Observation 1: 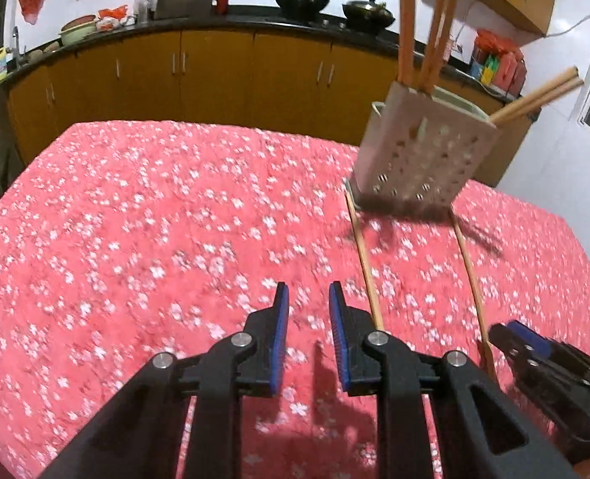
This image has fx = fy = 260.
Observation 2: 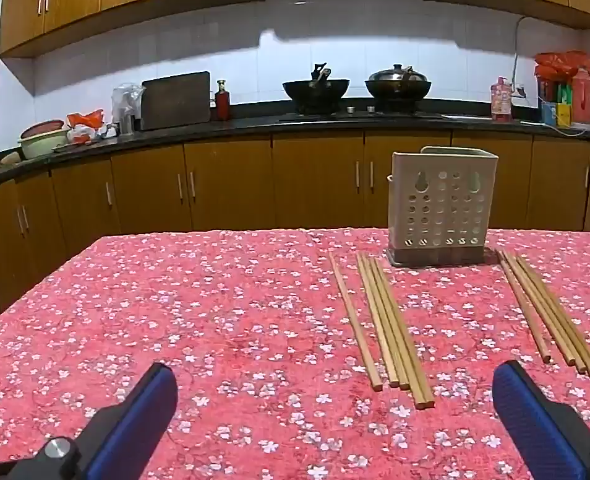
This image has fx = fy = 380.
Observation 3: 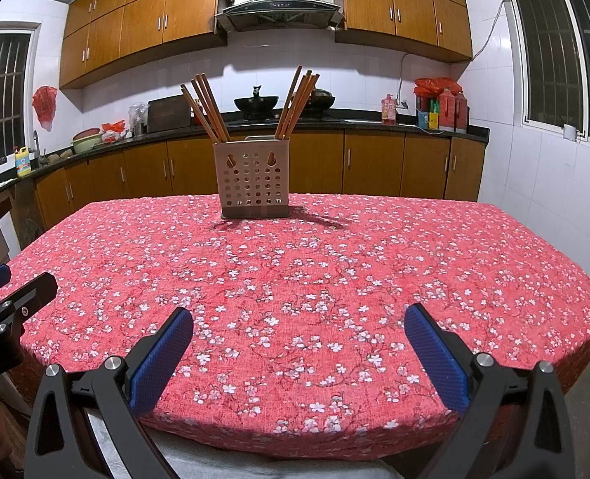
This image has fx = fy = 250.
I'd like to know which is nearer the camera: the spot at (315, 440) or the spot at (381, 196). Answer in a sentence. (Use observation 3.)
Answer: The closer one is the spot at (315, 440).
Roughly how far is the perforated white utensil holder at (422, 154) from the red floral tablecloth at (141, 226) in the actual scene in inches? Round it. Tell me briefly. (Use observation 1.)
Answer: approx 11 inches
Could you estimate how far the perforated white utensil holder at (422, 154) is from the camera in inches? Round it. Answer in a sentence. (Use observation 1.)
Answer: Its depth is about 9 inches.
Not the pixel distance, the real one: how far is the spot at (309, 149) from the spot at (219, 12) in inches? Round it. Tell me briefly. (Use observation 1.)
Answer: 64 inches or so.
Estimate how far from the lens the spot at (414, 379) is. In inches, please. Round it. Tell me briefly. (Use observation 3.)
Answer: Somewhere near 7 inches.
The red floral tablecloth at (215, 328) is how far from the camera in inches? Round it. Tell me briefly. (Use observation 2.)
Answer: 14 inches or so.
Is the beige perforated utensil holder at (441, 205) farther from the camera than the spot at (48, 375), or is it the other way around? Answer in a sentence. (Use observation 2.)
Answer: That would be the beige perforated utensil holder at (441, 205).
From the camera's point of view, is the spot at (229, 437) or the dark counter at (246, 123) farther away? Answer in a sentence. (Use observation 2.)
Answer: The dark counter at (246, 123) is more distant.
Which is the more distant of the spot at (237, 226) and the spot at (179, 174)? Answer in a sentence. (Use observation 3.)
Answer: The spot at (179, 174), it's more distant.
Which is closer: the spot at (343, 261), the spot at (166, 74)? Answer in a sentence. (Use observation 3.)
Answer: The nearer one is the spot at (343, 261).
